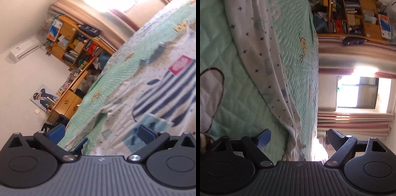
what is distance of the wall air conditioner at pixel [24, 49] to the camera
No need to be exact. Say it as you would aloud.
Six feet

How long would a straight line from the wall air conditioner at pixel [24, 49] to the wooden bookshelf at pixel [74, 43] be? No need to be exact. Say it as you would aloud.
Four feet

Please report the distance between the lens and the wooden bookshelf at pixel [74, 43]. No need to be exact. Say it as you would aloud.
Eight feet

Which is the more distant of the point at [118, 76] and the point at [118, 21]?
The point at [118, 21]

